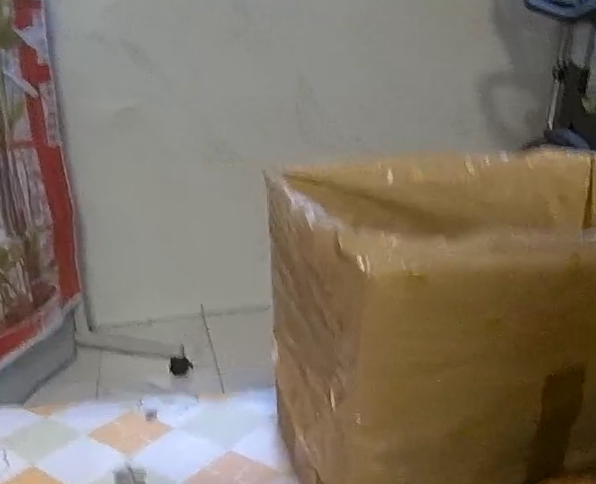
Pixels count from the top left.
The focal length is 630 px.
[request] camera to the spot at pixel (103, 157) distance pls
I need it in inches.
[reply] I'd say 61.5 inches.
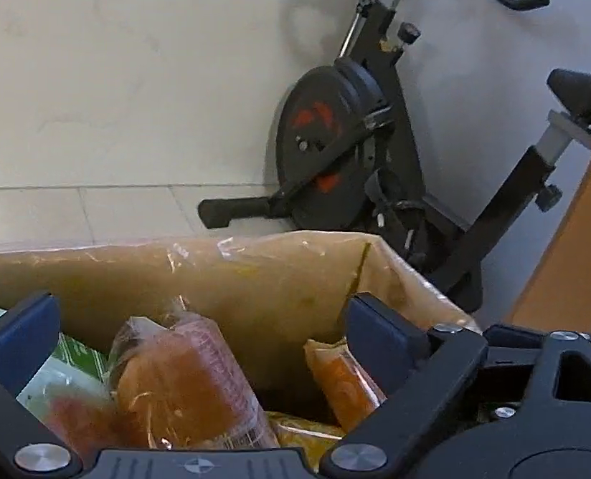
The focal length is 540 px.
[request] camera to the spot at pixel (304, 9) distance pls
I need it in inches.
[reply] I'd say 59.0 inches.
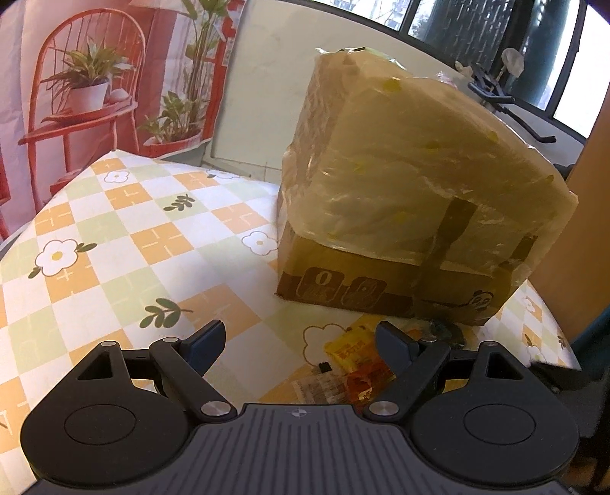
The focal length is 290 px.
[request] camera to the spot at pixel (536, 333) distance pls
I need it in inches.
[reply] I'd say 14.3 inches.
